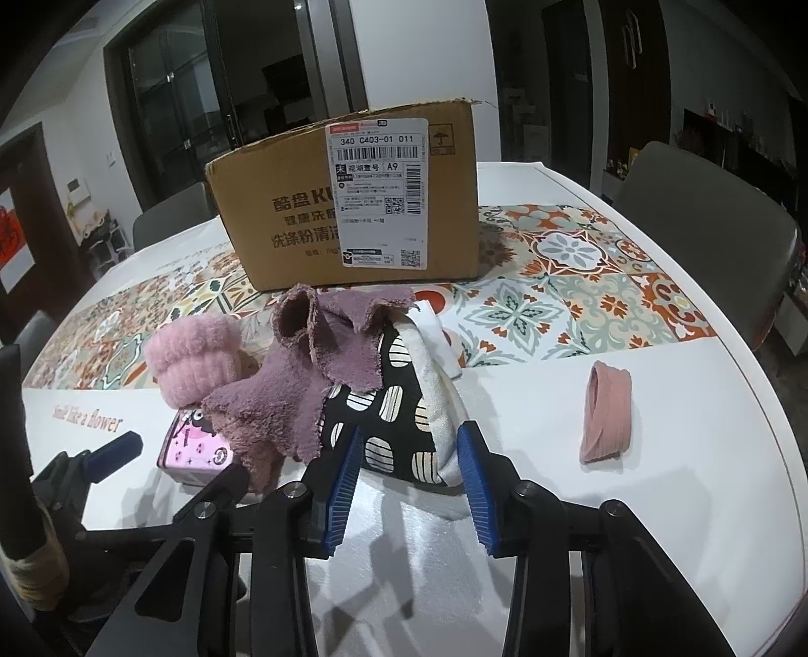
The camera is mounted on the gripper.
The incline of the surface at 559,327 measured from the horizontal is 0 deg.
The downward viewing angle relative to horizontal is 41 deg.
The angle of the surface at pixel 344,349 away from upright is 55 deg.
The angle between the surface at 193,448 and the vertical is 86 deg.
